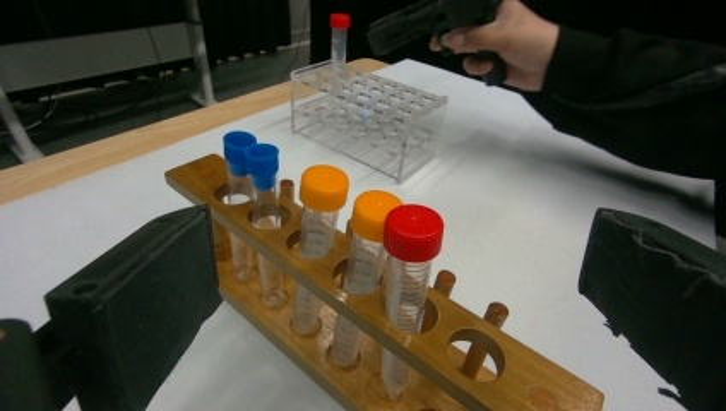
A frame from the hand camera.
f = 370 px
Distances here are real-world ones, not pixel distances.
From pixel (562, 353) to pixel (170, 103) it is 206.3 centimeters.
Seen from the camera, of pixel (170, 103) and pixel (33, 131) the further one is pixel (170, 103).
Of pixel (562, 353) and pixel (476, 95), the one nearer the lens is pixel (562, 353).
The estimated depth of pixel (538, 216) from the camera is 36.0 centimeters.
